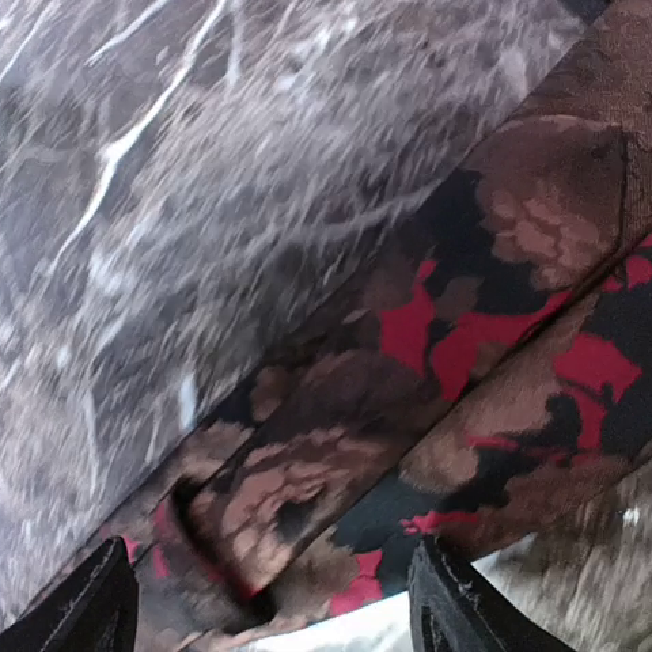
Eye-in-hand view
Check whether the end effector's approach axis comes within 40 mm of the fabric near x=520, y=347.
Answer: Nope.
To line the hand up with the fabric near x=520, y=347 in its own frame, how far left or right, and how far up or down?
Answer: Right by 47 mm, up by 49 mm.
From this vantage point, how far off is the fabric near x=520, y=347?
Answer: 80 mm.
